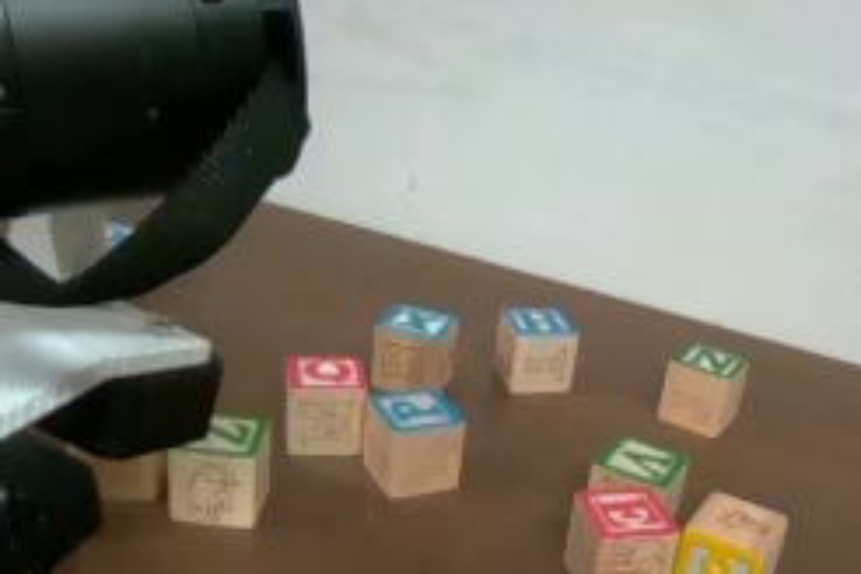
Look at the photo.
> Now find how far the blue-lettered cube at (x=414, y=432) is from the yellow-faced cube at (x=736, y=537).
12.8 centimetres
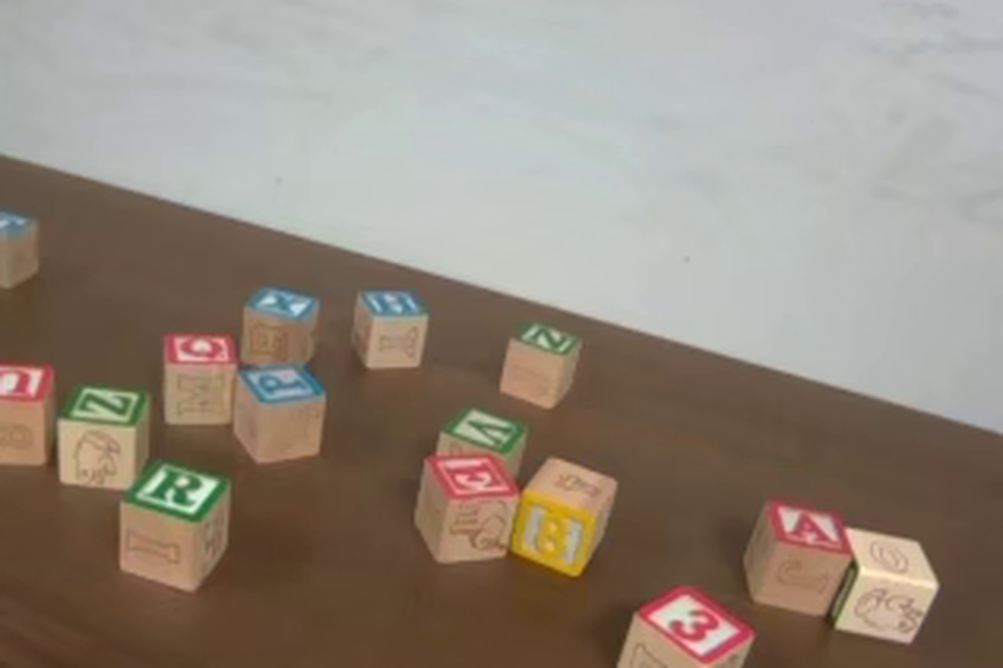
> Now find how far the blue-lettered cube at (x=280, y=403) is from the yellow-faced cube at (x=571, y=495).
12.7 centimetres
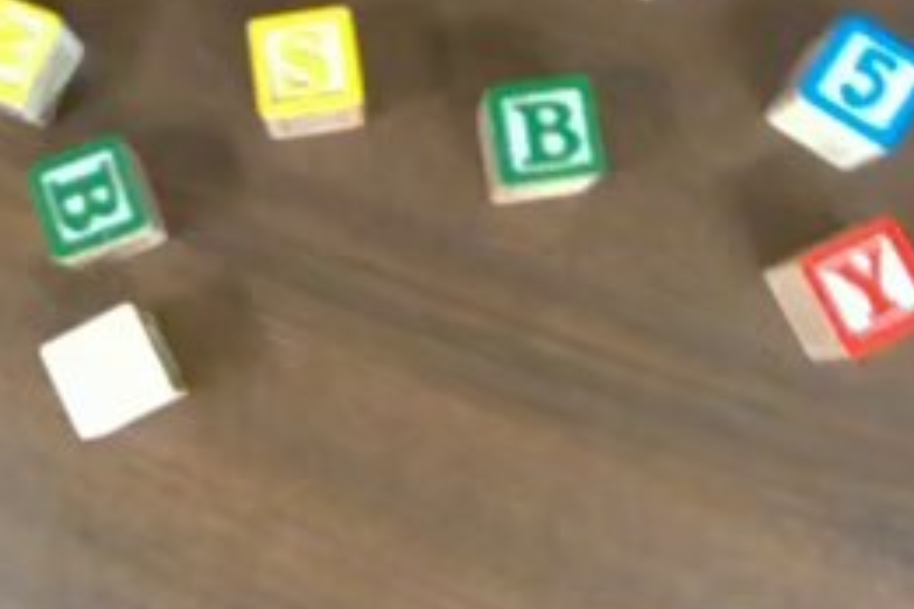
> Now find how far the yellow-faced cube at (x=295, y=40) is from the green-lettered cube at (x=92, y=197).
7.6 centimetres
